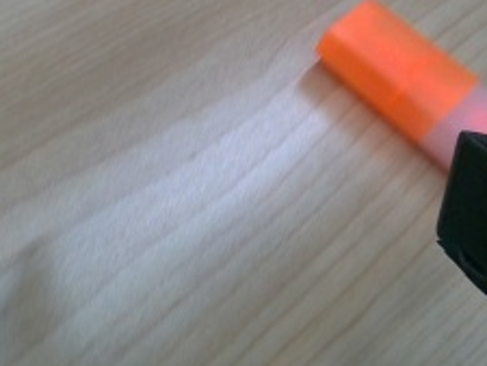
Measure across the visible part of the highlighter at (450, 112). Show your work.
Physical span ~ 2.4 cm
Opposite edges: (422, 149), (476, 79)
Span in pixels = sqrt((476 - 422)**2 + (149 - 79)**2) = 88 px
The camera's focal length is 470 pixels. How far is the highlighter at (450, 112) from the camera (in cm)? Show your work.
Distance from the camera = focal length * physical span / span in pixels = 470 * 2.4 / 88 = 12.8 cm
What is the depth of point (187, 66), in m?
0.146
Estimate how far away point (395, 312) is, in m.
0.117
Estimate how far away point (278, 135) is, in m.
0.137
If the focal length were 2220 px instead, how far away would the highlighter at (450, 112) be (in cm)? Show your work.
Distance from the camera = focal length * physical span / span in pixels = 2220 * 2.4 / 88 = 60.5 cm
